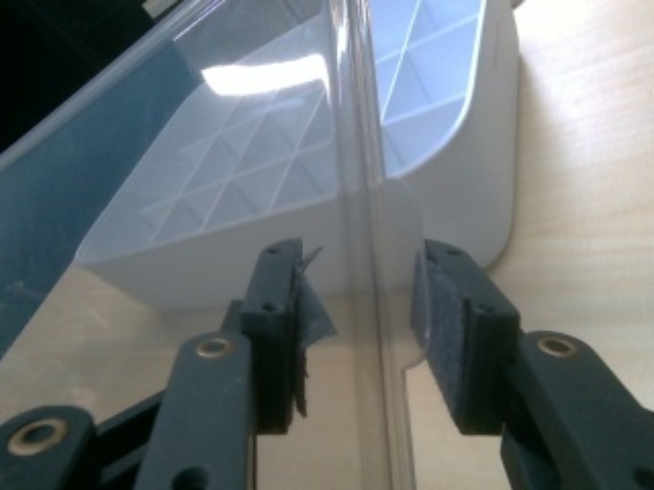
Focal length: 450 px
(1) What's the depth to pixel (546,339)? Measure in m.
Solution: 0.072 metres
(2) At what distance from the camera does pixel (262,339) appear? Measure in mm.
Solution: 73 millimetres
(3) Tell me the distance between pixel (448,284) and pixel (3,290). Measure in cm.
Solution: 28.1 centimetres
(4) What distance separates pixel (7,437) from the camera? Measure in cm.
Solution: 5.3 centimetres
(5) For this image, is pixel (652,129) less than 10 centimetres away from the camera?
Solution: no
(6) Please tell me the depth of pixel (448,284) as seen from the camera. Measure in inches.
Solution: 3.3 inches
